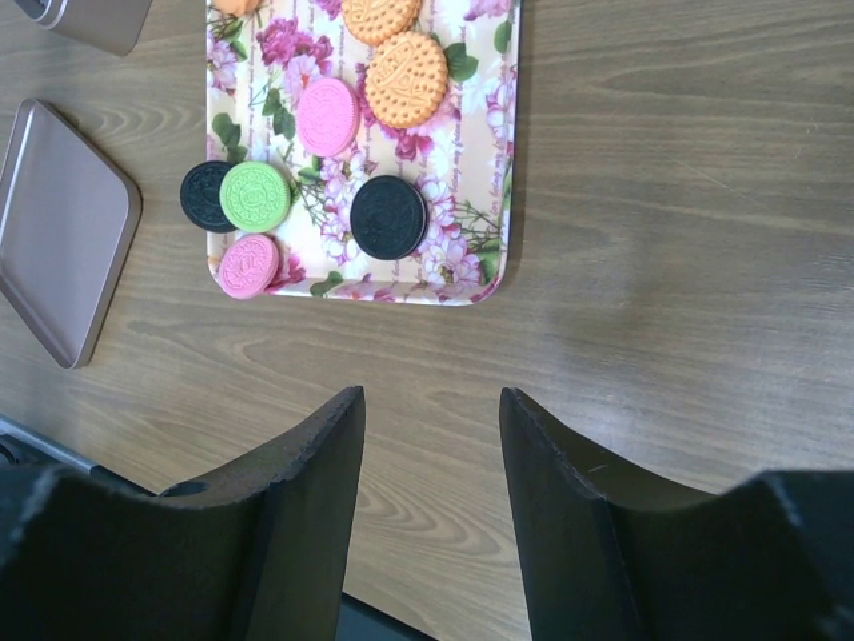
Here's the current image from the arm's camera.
[request] If objects were handed over in order from the top of the image to the bottom, which of the orange cookie located at (407, 72) or the black cookie located at (390, 219) would be handed over last?
Options: the black cookie | the orange cookie
[reply] the black cookie
[request] Looking from the bottom of the picture upward, is the black cookie located at (390, 219) seen earlier than the orange cookie located at (407, 72)?
Options: no | yes
[reply] yes
[request] Would pulling the floral tray located at (264, 54) to the left bring it closer to the centre of the photo?
Options: yes | no
[reply] no
[request] If the gripper needs to retreat from the pink cookie located at (327, 112), does it go right or left from the camera's viewpoint?
Options: left | right
[reply] right
